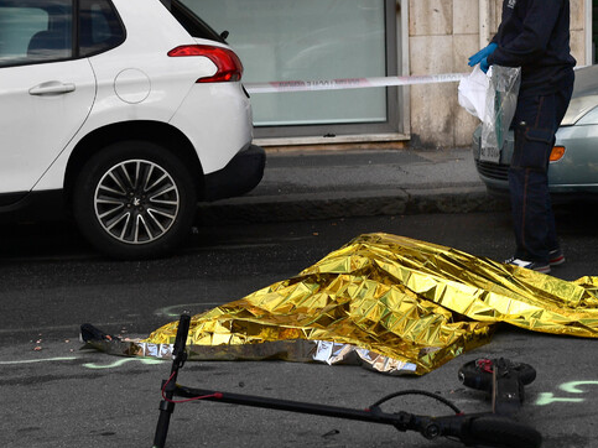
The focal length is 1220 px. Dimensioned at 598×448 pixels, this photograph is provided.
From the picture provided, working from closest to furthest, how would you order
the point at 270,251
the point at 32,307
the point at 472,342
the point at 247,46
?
the point at 472,342 → the point at 32,307 → the point at 270,251 → the point at 247,46

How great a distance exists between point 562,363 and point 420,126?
7.47 metres

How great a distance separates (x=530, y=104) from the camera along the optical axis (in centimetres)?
682

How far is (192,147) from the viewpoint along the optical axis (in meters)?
7.69

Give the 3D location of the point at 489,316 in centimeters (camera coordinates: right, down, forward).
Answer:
(86, 42, 548)

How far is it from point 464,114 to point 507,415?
842 cm

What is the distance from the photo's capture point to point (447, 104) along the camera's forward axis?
12.3m

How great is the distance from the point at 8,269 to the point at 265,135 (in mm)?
5179

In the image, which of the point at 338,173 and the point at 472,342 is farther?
the point at 338,173

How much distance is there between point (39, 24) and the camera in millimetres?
7560

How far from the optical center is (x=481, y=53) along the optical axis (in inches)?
290

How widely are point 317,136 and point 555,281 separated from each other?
22.2ft

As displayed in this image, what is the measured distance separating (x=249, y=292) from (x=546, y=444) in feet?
9.50

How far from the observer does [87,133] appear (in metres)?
7.48

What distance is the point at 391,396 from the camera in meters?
3.97

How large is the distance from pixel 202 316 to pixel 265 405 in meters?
1.79

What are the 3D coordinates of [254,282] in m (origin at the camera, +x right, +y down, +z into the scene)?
(-0.25, 0.33, 6.95)

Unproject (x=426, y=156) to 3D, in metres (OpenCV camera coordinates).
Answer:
(1.23, -0.65, 11.77)

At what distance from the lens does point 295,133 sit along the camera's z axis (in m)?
12.6

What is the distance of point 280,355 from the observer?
520 centimetres

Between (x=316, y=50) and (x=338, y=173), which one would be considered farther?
(x=316, y=50)

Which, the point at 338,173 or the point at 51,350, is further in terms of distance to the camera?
the point at 338,173

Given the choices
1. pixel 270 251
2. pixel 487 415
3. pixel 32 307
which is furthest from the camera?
pixel 270 251
